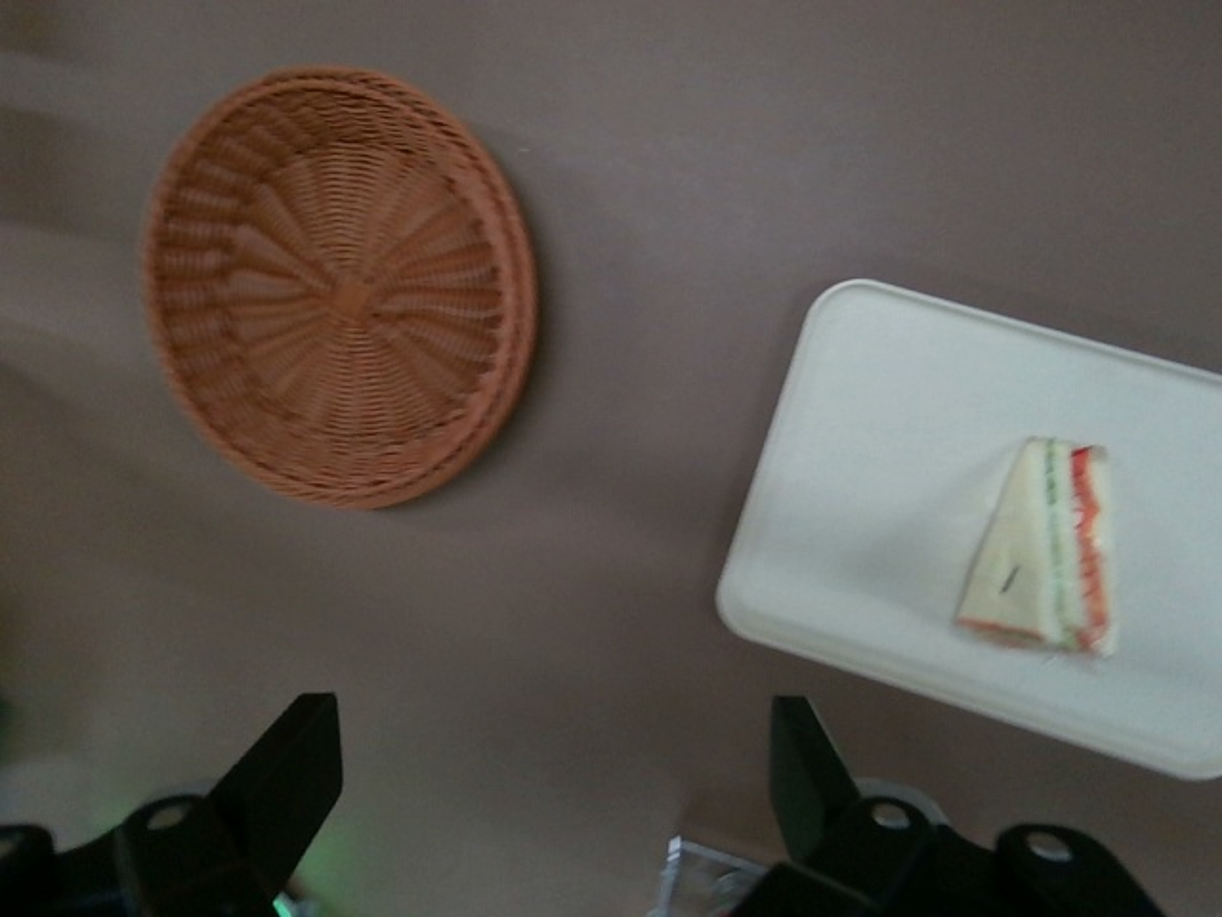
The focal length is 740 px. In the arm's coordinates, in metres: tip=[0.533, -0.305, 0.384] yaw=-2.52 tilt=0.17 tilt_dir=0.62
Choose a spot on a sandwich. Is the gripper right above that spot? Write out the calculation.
Sandwich: pixel (1043, 549)
Spot straight below the gripper: (687, 453)
Error right in the image ≈ 0.233 m
Error up in the image ≈ -0.056 m
Image right, in the arm's axes = (cos(yaw), sin(yaw)) = (cos(-2.52), sin(-2.52)) = (-0.813, -0.582)
Image up, in the arm's axes = (-sin(yaw), cos(yaw)) = (0.582, -0.813)
Move = error right × image right + error up × image up = 0.233 × (-0.813, -0.582) + (-0.056) × (0.582, -0.813) = (-0.222, -0.090) m
New position = tip + move = (0.533, -0.305) + (-0.222, -0.090) = (0.311, -0.395) m
Distance to move = √((-0.222)² + (-0.090)²) = 0.240 m
Lined up (within 0.02 m)? 0.240 ≥ 0.02, so no
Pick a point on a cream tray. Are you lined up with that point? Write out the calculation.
Cream tray: pixel (900, 440)
Spot straight below the gripper: (687, 453)
Error right in the image ≈ 0.147 m
Error up in the image ≈ 0.011 m
Image right, in the arm's axes = (cos(yaw), sin(yaw)) = (cos(-2.52), sin(-2.52)) = (-0.813, -0.582)
Image up, in the arm's axes = (-sin(yaw), cos(yaw)) = (0.582, -0.813)
Move = error right × image right + error up × image up = 0.147 × (-0.813, -0.582) + 0.011 × (0.582, -0.813) = (-0.113, -0.094) m
New position = tip + move = (0.533, -0.305) + (-0.113, -0.094) = (0.420, -0.399) m
Distance to move = √((-0.113)² + (-0.094)²) = 0.147 m
Lined up (within 0.02 m)? 0.147 ≥ 0.02, so no
